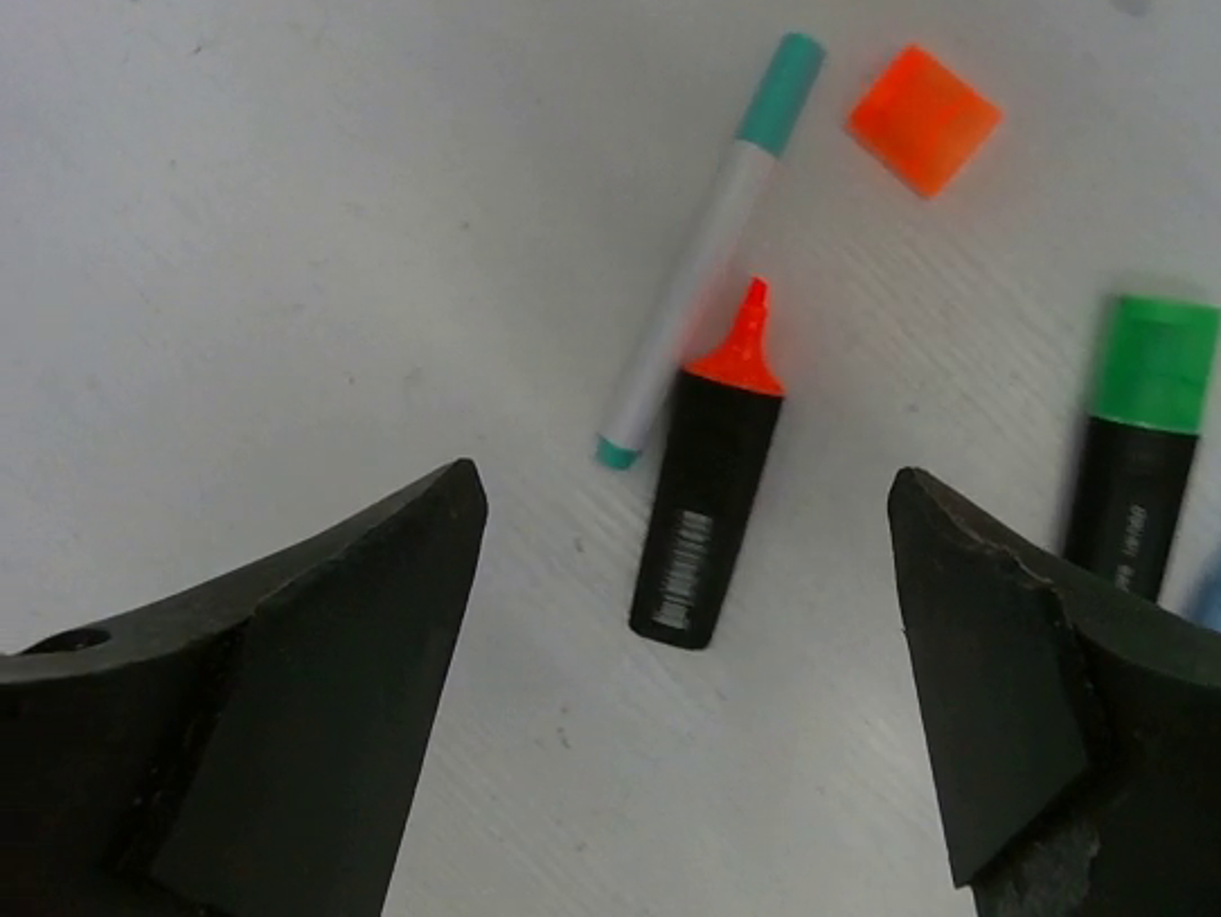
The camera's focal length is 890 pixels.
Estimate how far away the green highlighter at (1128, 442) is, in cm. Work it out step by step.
Physical size: about 2.6 cm
Edge pixels: (1087, 433), (1193, 456)
Size in pixels = sqrt((1193 - 1087)^2 + (456 - 433)^2) = 108 px
Depth = focal length * physical size / size in pixels = 890 * 2.6 / 108 = 21.4 cm
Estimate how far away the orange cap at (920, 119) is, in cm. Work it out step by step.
Physical size: about 2.9 cm
Edge pixels: (877, 84), (968, 158)
Size in pixels = sqrt((968 - 877)^2 + (158 - 84)^2) = 117 px
Depth = focal length * physical size / size in pixels = 890 * 2.9 / 117 = 22.1 cm
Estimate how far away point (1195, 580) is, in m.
0.234
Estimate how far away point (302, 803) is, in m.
0.087
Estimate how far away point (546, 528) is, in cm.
24.9
